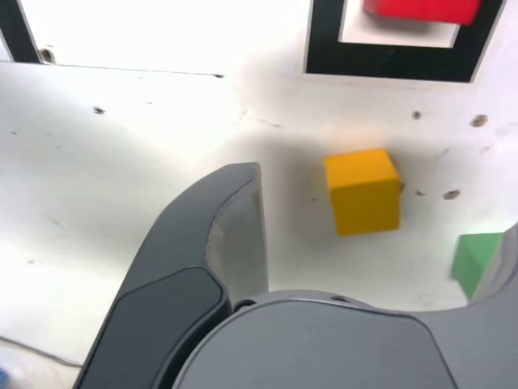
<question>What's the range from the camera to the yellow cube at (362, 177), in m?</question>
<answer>about 0.188 m</answer>
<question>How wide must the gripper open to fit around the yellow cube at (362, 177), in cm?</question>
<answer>about 4.0 cm</answer>
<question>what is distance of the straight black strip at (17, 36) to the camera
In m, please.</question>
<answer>about 0.195 m</answer>
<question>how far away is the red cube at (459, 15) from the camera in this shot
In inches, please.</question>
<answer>about 5.4 in</answer>
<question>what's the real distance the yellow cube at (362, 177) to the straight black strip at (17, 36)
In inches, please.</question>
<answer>about 9.0 in</answer>
